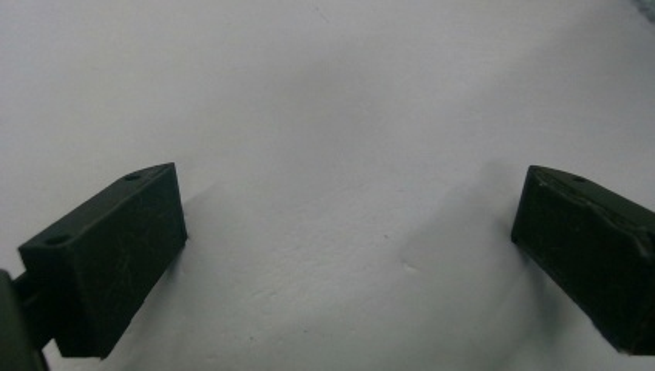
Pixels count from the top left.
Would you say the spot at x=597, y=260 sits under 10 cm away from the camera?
yes

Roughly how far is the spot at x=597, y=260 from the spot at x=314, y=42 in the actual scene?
roughly 10.6 cm

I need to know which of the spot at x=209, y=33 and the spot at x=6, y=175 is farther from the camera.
the spot at x=209, y=33

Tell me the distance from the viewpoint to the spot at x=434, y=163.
roughly 10.6 cm

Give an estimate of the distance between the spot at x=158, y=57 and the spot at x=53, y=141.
roughly 4.4 cm

